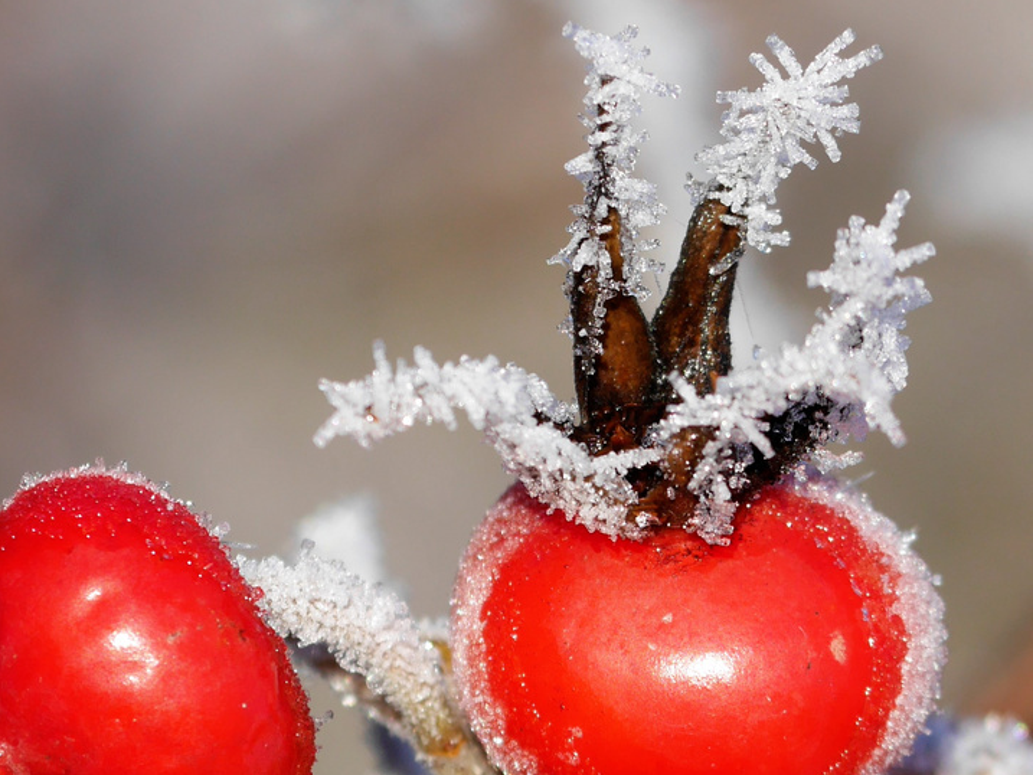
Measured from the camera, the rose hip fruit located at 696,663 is 62 millimeters away.
